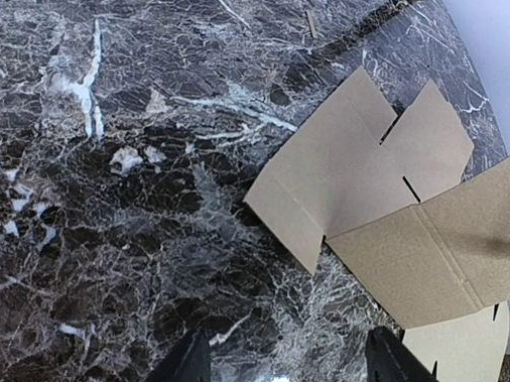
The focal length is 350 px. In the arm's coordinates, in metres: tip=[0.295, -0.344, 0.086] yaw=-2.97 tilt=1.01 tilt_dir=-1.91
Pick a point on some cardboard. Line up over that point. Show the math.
Cardboard: at (468, 346)
Going straight down, the gripper lands at: (195, 328)
Gap right in the image ~ 0.279 m
Gap up in the image ~ -0.046 m
Image right, in the arm's axes = (cos(yaw), sin(yaw)) = (cos(-2.97), sin(-2.97)) = (-0.985, -0.171)
Image up, in the arm's axes = (-sin(yaw), cos(yaw)) = (0.171, -0.985)
Move = gap right * image right + gap up * image up = 0.279 * (-0.985, -0.171) + (-0.046) * (0.171, -0.985) = (-0.283, -0.002) m
New position = tip + move = (0.295, -0.344) + (-0.283, -0.002) = (0.012, -0.346) m
Distance to move = sqrt((-0.283)**2 + (-0.002)**2) = 0.283 m
Lined up already (within 0.02 m)? 0.283 >= 0.02, so no
